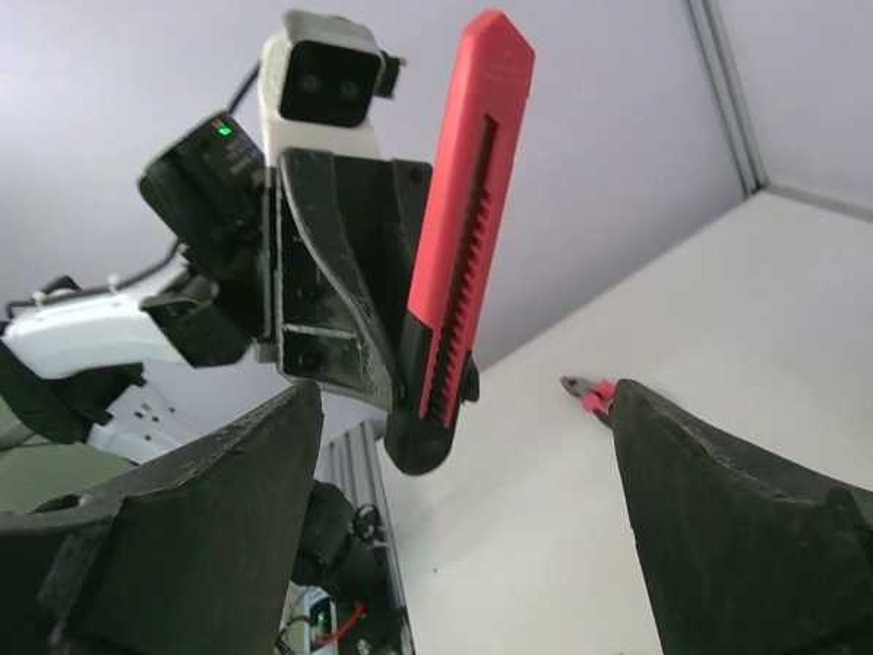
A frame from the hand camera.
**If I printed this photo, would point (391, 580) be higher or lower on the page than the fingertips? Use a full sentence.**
In the photo, point (391, 580) appears lower than the fingertips.

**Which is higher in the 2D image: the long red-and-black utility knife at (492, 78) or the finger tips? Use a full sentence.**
The long red-and-black utility knife at (492, 78) is higher in the 2D image.

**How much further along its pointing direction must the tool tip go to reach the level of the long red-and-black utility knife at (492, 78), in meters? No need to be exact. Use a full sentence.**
Along the gripper's pointing direction, the long red-and-black utility knife at (492, 78) lies ahead of the fingertips by 0.07 meters.

